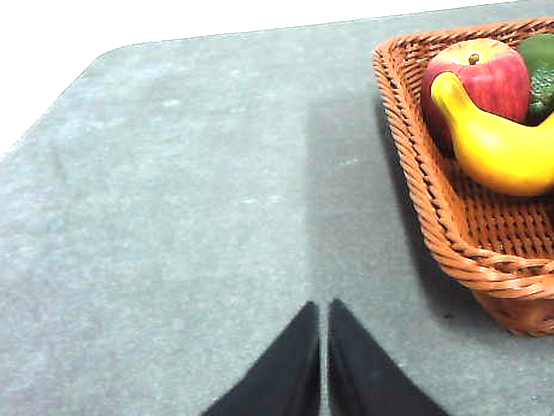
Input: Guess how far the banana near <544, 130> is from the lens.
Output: roughly 29.3 cm
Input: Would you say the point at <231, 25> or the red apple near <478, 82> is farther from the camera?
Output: the point at <231, 25>
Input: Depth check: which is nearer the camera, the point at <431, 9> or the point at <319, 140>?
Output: the point at <319, 140>
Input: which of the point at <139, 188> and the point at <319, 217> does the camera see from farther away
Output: the point at <139, 188>
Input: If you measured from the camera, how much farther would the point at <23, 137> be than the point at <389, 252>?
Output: roughly 20.2 cm
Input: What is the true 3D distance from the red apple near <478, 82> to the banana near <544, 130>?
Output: roughly 5.2 cm
